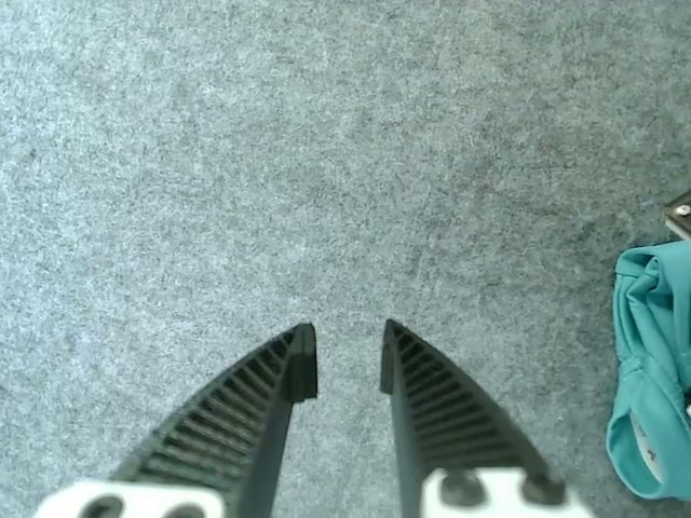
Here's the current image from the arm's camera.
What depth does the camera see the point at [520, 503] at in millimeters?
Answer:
74 mm
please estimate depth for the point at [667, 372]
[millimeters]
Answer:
237 mm
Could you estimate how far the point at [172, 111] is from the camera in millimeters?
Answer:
287 mm
